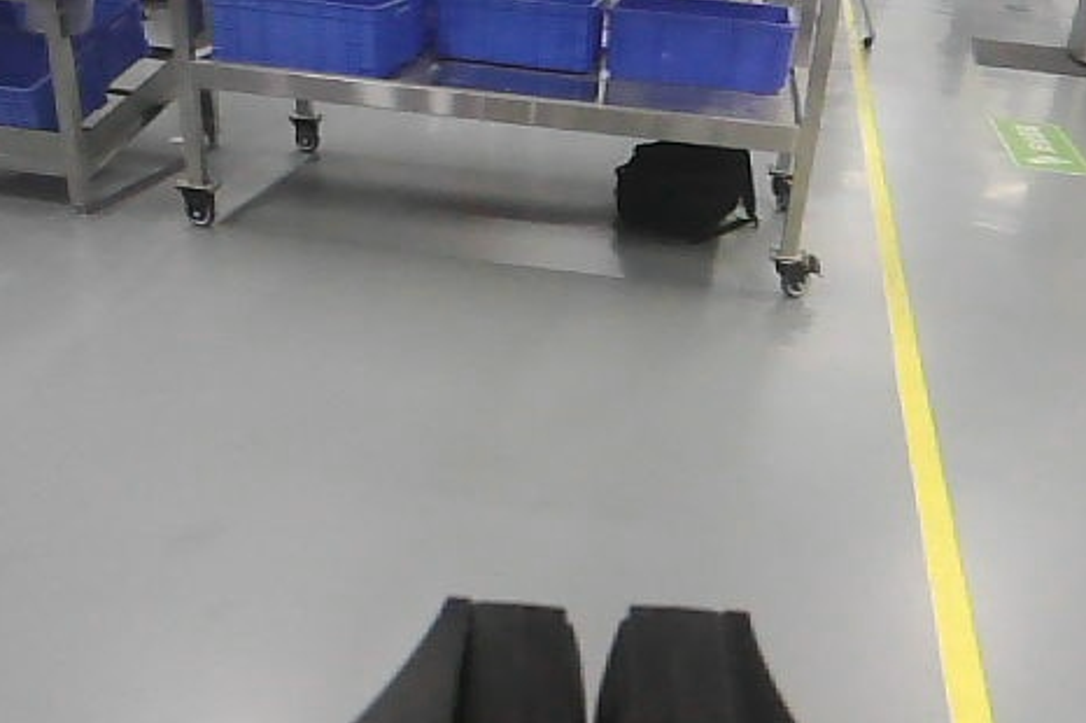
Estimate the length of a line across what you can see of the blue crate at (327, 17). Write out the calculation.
Real span: about 50.8 cm
Edge pixels: (209, 4), (427, 29)
Apparent span = sqrt((427 - 209)^2 + (29 - 4)^2) = 219 px
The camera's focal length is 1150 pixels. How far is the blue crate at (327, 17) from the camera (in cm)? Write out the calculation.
Distance from the camera = focal length * real span / apparent span = 1150 * 50.8 / 219 = 266.8 cm
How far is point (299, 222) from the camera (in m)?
2.786
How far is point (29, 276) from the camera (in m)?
2.403
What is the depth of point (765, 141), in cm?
251.7
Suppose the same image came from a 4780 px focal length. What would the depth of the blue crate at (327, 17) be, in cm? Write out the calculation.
Distance from the camera = focal length * real span / apparent span = 4780 * 50.8 / 219 = 1108.8 cm
